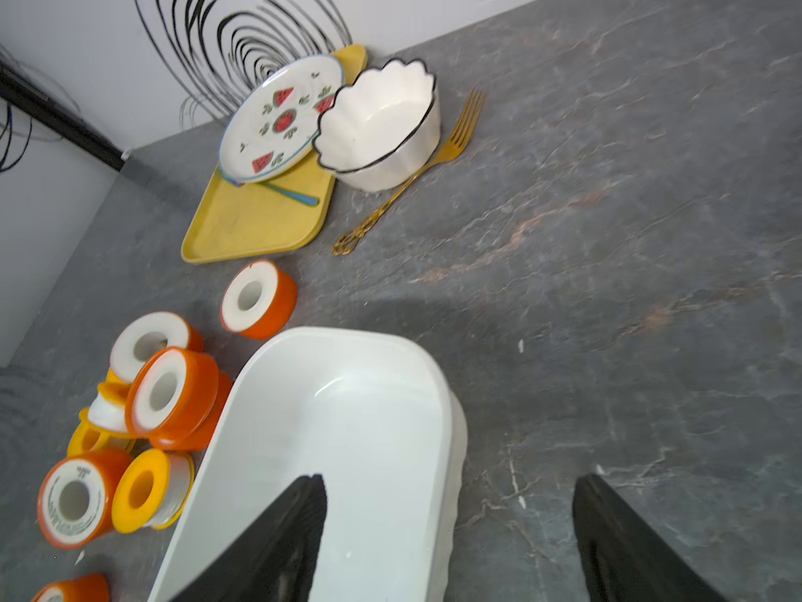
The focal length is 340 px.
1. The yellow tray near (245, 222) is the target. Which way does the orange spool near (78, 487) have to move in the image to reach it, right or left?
Right.
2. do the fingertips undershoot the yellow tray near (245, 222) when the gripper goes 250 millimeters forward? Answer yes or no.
Yes.
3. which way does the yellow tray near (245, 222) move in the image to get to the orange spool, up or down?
Down.
